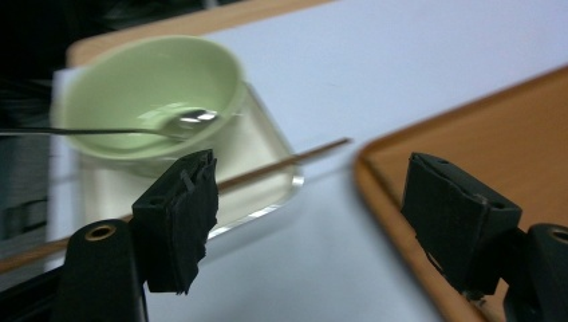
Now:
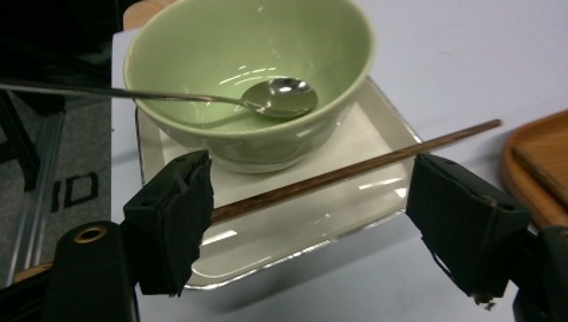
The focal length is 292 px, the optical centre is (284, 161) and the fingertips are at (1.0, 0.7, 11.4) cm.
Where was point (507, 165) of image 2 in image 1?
[358, 173]
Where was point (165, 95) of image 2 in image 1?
[97, 130]
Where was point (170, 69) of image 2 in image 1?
[101, 109]
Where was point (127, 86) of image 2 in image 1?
[66, 125]
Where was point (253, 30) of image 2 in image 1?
[163, 73]
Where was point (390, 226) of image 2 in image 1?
[265, 220]
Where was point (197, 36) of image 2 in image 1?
[119, 82]
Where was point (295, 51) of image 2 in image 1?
[197, 88]
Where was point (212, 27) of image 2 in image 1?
[130, 73]
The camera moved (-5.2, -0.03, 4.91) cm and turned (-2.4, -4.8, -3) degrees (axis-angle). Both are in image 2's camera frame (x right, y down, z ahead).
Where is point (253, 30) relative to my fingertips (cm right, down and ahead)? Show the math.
Same point in image 1: (163, 73)
Lens distortion: small
With the camera's turn undone = (163, 73) rotated by (2.4, 4.8, 3) degrees = (194, 57)
Parallax in x = 194 − 253 = -59 px
Pixels from centre = 194 − 284 = -90 px
Depth = (focal length × move right − pixels from centre × move ahead) ÷ parallax = (292 × (-5.2) − (-90) × 4.91) ÷ (-59) = (-1518.4 − (-441.9)) ÷ (-59) = -1076.5 ÷ (-59) = 18.2 cm
Right of the camera = (x − centre x) × depth ÷ focal length = (253 − 284) × 18.2 ÷ 292 = -1.9 cm
Down from the camera = (y − centre y) × depth ÷ focal length = (30 − 161) × 18.2 ÷ 292 = -8.2 cm
Offset = (right, down, depth) − fingertips = (-1.9, -8.2, 18.2) − (1.0, 0.7, 11.4) = (-2.9, -8.9, 6.8) cm
Between the fingers? no
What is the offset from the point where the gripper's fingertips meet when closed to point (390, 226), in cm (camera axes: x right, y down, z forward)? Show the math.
Same point in image 1: (265, 220)
Lens distortion: small
With the camera's turn undone = (265, 220) rotated by (2.4, 4.8, 3) degrees = (287, 207)
Parallax in x = 287 − 390 = -103 px
Pixels from centre = 287 − 284 = 3 px
Depth = (focal length × move right − pixels from centre × move ahead) ÷ parallax = (292 × (-5.2) − 3 × 4.91) ÷ (-103) = (-1518.4 − 14.73) ÷ (-103) = -1533.13 ÷ (-103) = 14.9 cm
Right of the camera = (x − centre x) × depth ÷ focal length = (390 − 284) × 14.9 ÷ 292 = 5.4 cm
Down from the camera = (y − centre y) × depth ÷ focal length = (226 − 161) × 14.9 ÷ 292 = 3.3 cm
Offset = (right, down, depth) − fingertips = (5.4, 3.3, 14.9) − (1.0, 0.7, 11.4) = (4.4, 2.6, 3.5) cm
Between the fingers? no
